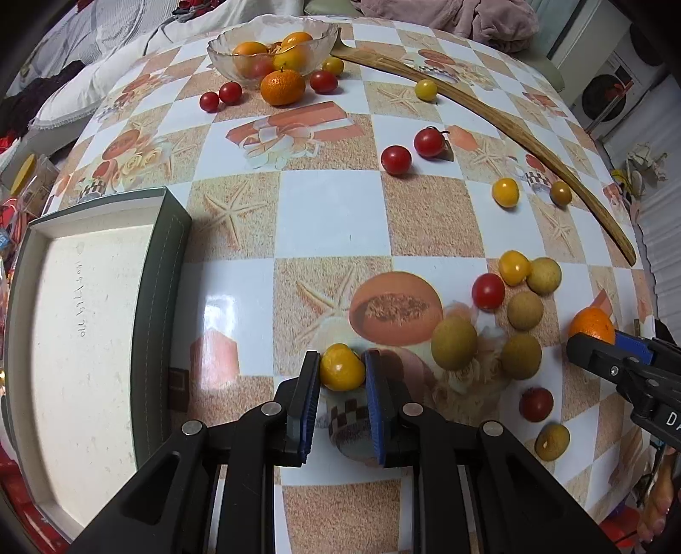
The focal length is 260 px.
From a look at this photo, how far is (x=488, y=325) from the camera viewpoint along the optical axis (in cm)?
14.2

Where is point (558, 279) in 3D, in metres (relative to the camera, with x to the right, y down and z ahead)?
(0.143, -0.008, 0.132)

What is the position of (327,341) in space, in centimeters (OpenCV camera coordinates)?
(-0.8, 2.6, 13.3)

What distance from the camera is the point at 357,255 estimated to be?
146mm

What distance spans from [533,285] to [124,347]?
26.6cm

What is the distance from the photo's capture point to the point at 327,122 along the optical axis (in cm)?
17.3

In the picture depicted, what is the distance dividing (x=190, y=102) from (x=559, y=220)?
14.46 inches

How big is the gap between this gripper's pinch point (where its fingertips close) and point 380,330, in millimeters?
25

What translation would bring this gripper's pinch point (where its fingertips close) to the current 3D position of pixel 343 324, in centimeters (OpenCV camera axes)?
(0.1, -1.7, 0.6)

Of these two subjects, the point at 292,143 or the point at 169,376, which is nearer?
the point at 169,376

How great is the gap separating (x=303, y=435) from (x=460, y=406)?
0.329 ft

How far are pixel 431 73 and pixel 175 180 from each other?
0.941 feet

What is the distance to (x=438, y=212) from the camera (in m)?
0.16

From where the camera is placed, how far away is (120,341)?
0.12 meters

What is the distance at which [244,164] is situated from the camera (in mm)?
158

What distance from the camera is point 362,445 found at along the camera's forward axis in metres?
0.12

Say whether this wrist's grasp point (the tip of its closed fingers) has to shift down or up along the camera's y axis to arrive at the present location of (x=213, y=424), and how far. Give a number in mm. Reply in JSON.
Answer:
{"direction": "down", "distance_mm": 38}

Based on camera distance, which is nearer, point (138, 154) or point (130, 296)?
point (130, 296)

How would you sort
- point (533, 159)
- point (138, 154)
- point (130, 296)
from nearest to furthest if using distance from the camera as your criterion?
point (130, 296) < point (138, 154) < point (533, 159)

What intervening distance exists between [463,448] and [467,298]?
10.1 cm

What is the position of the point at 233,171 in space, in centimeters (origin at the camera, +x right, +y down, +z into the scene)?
(-7.5, -8.2, 15.6)

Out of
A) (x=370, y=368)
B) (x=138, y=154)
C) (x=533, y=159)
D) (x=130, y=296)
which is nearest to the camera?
(x=370, y=368)

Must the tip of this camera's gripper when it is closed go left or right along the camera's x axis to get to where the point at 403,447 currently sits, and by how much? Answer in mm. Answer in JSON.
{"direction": "right", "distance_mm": 18}

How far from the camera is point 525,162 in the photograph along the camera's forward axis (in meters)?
0.18

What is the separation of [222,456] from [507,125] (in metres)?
0.32

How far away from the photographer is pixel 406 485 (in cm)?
11.5

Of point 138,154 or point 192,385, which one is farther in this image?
point 138,154
